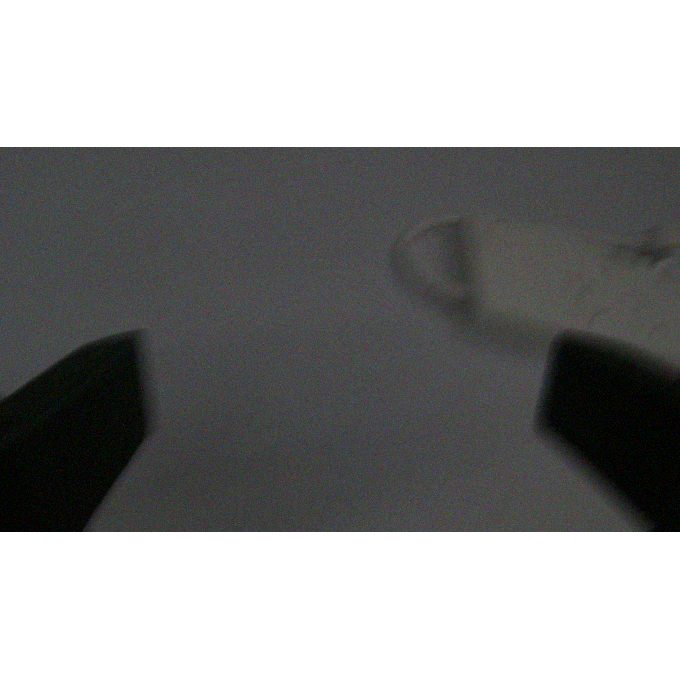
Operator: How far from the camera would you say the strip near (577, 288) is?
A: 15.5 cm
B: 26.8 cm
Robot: B: 26.8 cm
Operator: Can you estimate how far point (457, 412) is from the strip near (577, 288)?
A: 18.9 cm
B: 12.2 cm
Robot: B: 12.2 cm
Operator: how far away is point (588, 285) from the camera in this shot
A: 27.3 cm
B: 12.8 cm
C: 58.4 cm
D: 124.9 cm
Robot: A: 27.3 cm
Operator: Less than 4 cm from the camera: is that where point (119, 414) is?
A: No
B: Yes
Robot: A: No
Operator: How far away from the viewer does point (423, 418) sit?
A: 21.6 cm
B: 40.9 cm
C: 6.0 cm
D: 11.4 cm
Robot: A: 21.6 cm
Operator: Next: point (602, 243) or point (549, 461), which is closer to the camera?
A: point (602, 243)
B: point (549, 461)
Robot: B: point (549, 461)
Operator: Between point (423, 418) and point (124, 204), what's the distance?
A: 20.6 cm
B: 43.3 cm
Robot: A: 20.6 cm
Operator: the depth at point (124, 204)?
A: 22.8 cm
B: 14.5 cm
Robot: A: 22.8 cm
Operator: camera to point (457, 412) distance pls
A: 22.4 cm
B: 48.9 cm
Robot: A: 22.4 cm
